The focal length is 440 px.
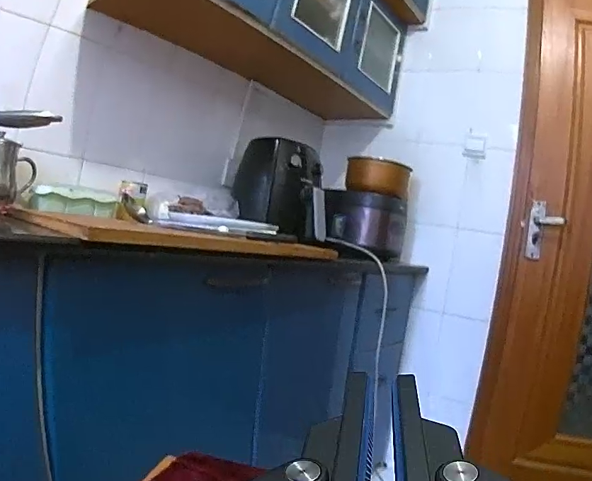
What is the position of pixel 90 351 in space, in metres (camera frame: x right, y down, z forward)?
(-0.300, 0.149, 0.565)

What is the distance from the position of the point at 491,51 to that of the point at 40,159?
1.481 metres

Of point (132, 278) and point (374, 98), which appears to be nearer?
point (132, 278)

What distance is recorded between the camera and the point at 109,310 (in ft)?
1.927

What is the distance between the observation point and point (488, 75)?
139.2cm

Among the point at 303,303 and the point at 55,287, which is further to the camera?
the point at 303,303

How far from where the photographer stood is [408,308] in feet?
4.898

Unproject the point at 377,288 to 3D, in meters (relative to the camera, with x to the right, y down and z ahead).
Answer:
(0.234, 0.139, 1.241)

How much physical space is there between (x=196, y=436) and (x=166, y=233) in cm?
38.6

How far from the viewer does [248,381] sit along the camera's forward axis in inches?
33.29

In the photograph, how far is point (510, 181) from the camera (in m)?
1.324

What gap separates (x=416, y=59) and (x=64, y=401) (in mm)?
1601

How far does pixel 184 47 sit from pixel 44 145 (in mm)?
494

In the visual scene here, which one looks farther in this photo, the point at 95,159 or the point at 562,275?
the point at 562,275

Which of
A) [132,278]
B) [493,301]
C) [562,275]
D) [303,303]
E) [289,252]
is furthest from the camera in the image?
[493,301]

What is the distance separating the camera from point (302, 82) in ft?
4.490

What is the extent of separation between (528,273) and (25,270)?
126.5 cm

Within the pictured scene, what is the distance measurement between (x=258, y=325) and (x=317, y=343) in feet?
0.769

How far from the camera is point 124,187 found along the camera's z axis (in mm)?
1075

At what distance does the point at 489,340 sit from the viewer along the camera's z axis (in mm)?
1289

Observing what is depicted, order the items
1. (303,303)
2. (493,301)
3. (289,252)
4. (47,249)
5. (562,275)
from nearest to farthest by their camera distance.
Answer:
(47,249) < (289,252) < (303,303) < (562,275) < (493,301)

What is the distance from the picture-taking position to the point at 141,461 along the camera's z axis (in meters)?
0.639

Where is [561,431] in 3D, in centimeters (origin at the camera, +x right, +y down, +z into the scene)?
(81.6, 60.7, 109.8)
